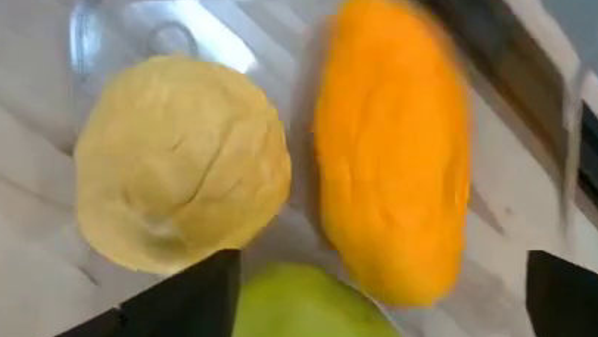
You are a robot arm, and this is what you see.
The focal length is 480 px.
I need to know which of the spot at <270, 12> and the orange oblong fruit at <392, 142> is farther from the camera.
The spot at <270, 12>.
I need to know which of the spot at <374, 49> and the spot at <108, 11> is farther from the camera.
The spot at <108, 11>.
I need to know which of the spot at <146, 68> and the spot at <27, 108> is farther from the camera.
The spot at <27, 108>.
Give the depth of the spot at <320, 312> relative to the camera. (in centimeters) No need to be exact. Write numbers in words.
Fifteen centimetres.
